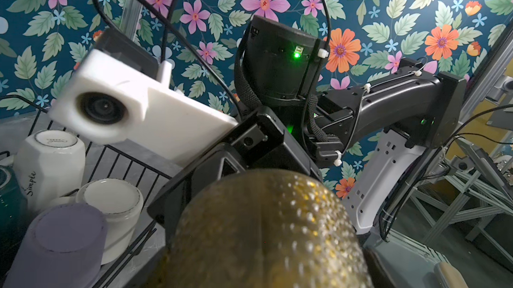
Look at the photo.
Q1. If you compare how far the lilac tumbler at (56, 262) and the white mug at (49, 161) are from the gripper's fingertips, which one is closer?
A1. the lilac tumbler

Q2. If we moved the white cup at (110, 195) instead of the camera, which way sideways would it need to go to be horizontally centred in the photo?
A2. right

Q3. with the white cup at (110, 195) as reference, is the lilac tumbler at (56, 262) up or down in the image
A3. down

